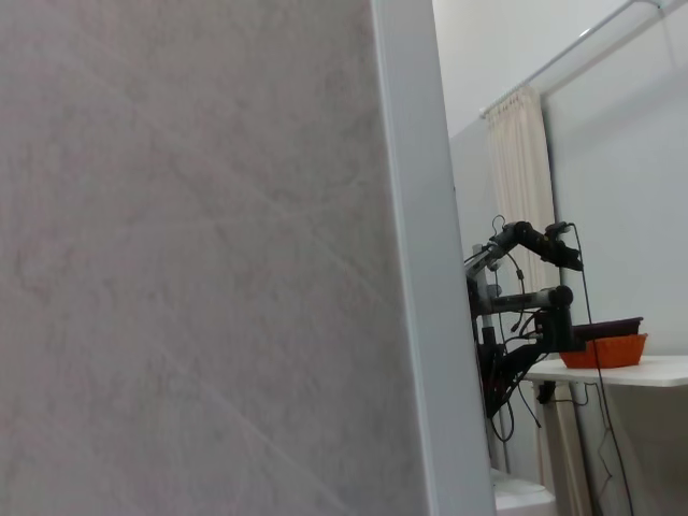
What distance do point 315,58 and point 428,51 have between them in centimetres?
10.6

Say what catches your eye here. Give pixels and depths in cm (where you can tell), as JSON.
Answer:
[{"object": "orange tray", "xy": [604, 352], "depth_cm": 217.5}, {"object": "white table", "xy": [625, 372], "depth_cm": 205.3}, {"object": "pale curtain", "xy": [525, 216]}]

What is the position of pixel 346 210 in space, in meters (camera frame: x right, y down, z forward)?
(-0.004, -0.044, 0.575)

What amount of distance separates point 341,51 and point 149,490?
407mm

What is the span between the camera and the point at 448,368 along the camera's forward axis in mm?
575

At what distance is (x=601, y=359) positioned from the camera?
2.183 m

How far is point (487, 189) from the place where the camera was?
342.3 cm

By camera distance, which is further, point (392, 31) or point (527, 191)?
point (527, 191)

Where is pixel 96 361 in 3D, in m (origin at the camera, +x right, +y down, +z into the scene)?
(-0.199, 0.080, 0.512)

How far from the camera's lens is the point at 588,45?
9.054 ft

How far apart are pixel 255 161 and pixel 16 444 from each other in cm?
28.8

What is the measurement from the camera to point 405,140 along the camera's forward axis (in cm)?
58.7

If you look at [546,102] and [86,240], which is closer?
[86,240]

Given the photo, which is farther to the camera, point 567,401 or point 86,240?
point 567,401

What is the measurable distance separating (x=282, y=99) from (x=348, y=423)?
0.287 metres

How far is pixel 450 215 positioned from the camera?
1.932 feet

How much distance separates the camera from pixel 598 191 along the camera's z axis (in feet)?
8.965

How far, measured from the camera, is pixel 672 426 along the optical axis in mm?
2445
